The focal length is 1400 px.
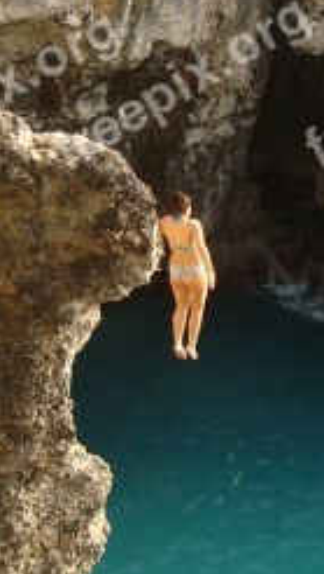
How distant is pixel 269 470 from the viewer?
17659mm

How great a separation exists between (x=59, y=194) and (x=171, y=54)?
9.99 metres

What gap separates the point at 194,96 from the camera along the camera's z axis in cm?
2073

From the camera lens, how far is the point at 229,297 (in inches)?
891

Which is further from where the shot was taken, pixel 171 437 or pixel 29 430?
pixel 171 437

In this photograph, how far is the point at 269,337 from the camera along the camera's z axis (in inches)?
835

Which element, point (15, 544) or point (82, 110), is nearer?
point (15, 544)

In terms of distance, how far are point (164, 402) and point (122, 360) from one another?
153 cm

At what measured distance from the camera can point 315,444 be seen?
18.2 meters

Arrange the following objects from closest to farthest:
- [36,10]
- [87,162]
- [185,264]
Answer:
[87,162] < [185,264] < [36,10]

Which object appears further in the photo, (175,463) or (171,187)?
(171,187)

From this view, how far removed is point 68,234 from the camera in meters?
10.3

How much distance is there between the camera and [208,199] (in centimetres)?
2197

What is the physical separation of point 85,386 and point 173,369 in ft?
4.31

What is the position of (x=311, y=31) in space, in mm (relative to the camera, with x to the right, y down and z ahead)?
(2194, -3756, 20314)

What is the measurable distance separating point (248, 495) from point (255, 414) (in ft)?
6.66

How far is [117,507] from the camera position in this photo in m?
16.9

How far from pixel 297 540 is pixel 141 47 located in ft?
23.1

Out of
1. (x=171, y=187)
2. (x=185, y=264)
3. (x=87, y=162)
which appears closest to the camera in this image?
(x=87, y=162)

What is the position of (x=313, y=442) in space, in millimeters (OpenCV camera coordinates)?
(1970, 2007, 18307)

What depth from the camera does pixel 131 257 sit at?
10.3m

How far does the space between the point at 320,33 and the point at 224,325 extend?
4.68 m

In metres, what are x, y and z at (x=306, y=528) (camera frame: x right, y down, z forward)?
(1.69, 2.80, 16.54)
